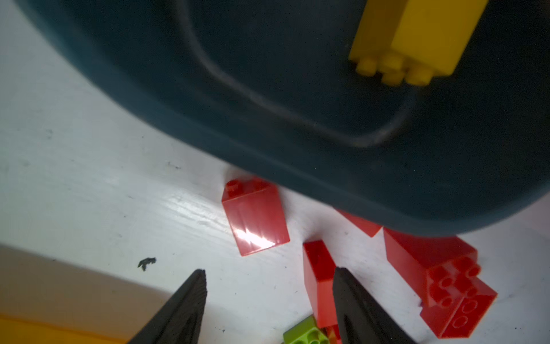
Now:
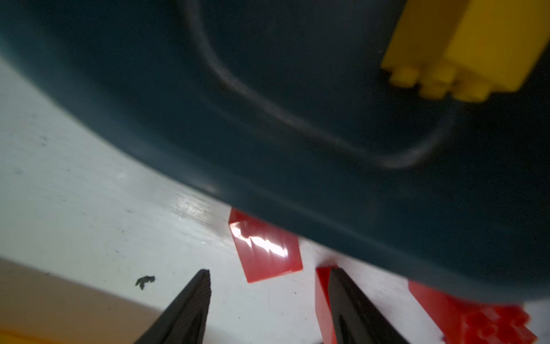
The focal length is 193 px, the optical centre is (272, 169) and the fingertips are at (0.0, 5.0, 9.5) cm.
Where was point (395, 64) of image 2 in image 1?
[359, 56]
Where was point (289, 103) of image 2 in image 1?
[271, 92]
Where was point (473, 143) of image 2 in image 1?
[428, 122]
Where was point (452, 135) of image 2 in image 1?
[412, 116]
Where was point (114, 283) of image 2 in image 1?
[118, 266]
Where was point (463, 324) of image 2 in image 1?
[427, 279]
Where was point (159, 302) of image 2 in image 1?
[160, 283]
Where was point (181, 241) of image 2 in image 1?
[179, 223]
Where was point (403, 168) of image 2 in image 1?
[372, 146]
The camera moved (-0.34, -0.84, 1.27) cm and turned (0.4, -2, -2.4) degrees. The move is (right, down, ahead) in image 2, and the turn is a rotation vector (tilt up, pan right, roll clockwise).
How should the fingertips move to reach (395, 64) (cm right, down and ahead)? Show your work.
Match in image 1: (359, 56)
Lens distortion: small
With the camera's turn undone = (359, 56) rotated by (-0.4, 2, 2.4) degrees = (372, 60)
Disparity in x = 372 - 395 = -23 px
Pixels from centre = 372 - 272 = 100 px
Depth = (focal length * move right - pixels from centre * move ahead) / disparity = (193 * (-0.34) - 100 * 1.27) / (-23) = (-65.62 - 127) / (-23) = -192.62 / (-23) = 8.4 cm
Right of the camera ≈ 5.4 cm
Down from the camera ≈ -4.3 cm
Offset = (right, down, depth) - fingertips = (5.4, -4.3, 8.4) - (0.0, 5.0, 9.5) = (5.4, -9.3, -1.1) cm
Would closing now pinch that exact spot? no
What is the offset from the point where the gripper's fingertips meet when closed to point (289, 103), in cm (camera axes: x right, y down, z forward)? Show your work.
Match in image 1: (271, 92)
Lens distortion: small
With the camera's turn undone = (271, 92) rotated by (-0.4, 2, 2.4) degrees = (281, 94)
Disparity in y = 94 - 103 = -9 px, too small to triangulate
Depth by eye ≈ 8.9 cm
Right of the camera = (x - centre x) * depth / focal length = (289 - 272) * 8.9 / 193 = 0.8 cm
Down from the camera = (y - centre y) * depth / focal length = (103 - 169) * 8.9 / 193 = -3.0 cm
Offset = (right, down, depth) - fingertips = (0.8, -3.0, 8.9) - (0.0, 5.0, 9.5) = (0.8, -8.0, -0.6) cm
Would closing now pinch that exact spot? no
